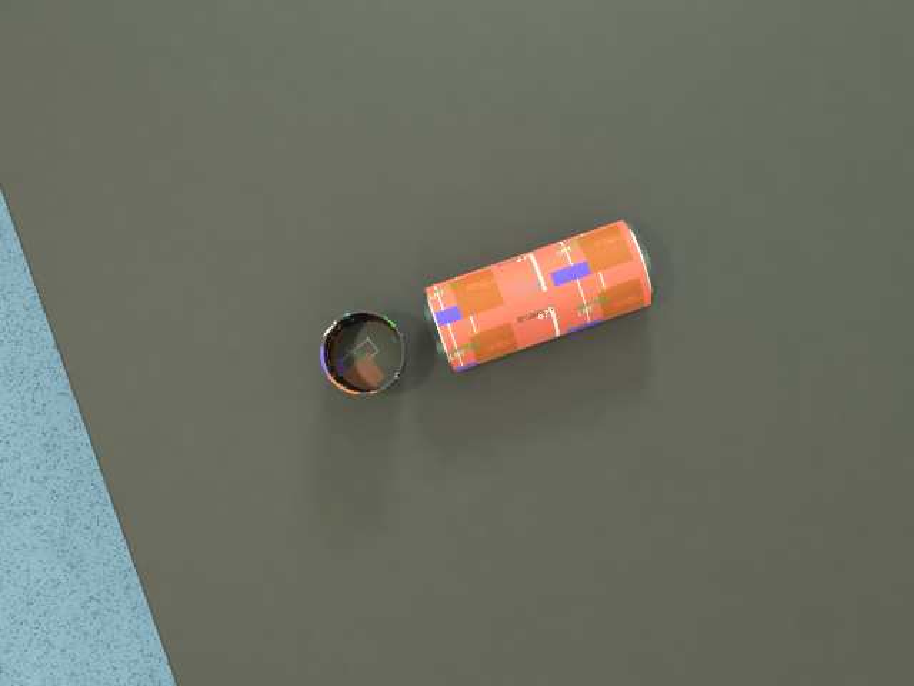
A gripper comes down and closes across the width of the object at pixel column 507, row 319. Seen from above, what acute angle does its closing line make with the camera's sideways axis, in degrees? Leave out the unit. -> 72
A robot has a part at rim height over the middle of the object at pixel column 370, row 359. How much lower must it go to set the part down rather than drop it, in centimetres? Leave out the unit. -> 6
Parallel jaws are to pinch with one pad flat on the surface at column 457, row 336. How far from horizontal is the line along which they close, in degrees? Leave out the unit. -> 72
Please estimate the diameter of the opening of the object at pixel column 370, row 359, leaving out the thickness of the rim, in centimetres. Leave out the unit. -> 5
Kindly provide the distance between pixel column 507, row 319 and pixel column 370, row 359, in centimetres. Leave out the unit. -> 10
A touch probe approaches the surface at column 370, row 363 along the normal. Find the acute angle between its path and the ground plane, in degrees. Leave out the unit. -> 90
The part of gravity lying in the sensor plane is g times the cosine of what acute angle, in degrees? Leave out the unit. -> 88
